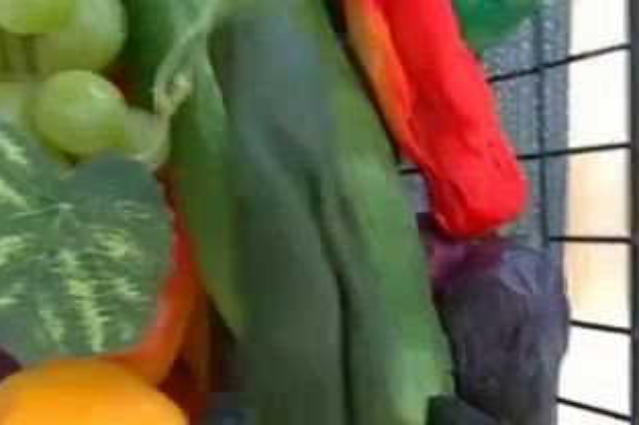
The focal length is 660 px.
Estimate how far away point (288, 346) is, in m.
0.16
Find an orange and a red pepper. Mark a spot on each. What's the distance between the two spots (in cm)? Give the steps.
Orange: pixel (72, 423), depth: about 15.3 cm
Red pepper: pixel (417, 58), depth: about 18.3 cm
Gap in the image plane: about 12.9 cm
Depth gap = 18.3 - 15.3 = 3.0 cm
Straight-line distance = sqrt(gap in the image plane^2 + depth gap^2) = sqrt(12.9^2 + 3.0^2) = 13.2 cm
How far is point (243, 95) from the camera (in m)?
0.16
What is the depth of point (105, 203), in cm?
12.5
